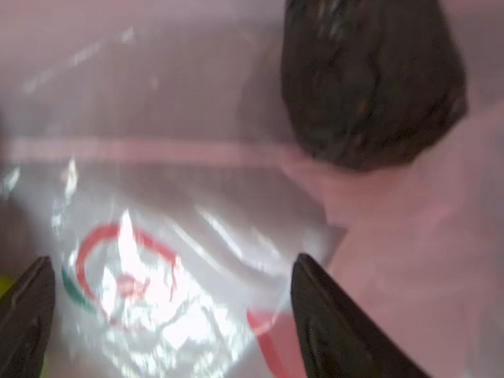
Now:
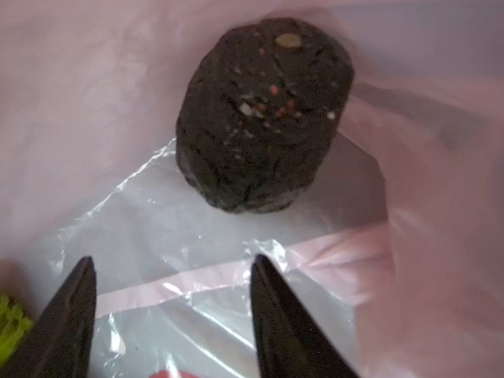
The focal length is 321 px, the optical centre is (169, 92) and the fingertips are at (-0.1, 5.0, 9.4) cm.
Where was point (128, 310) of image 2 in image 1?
[94, 162]
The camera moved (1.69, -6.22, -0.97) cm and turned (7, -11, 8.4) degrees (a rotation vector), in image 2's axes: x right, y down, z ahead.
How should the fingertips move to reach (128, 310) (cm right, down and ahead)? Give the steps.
In image 1: (94, 162)
Lens distortion: small, but non-square pixels can throw off triangulation
Depth ≈ 16.7 cm
Right of the camera ≈ -2.1 cm
Down from the camera ≈ 10.6 cm
Offset = (right, down, depth) - fingertips = (-2.1, 10.6, 16.7) - (-0.1, 5.0, 9.4) = (-2.0, 5.6, 7.3) cm
Between the fingers? no
